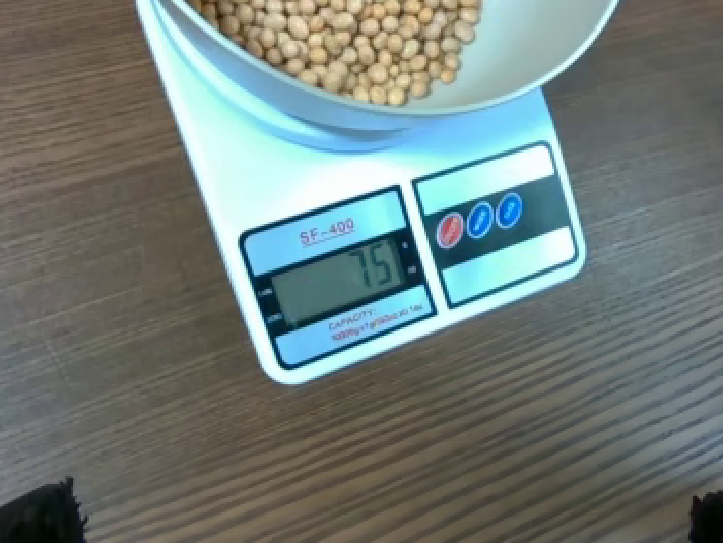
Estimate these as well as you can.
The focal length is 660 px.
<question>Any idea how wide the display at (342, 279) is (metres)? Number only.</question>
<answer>0.019</answer>
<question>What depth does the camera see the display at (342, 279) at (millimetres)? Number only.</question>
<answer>258</answer>
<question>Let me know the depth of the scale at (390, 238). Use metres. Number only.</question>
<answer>0.264</answer>
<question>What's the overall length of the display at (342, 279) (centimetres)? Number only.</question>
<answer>5.1</answer>
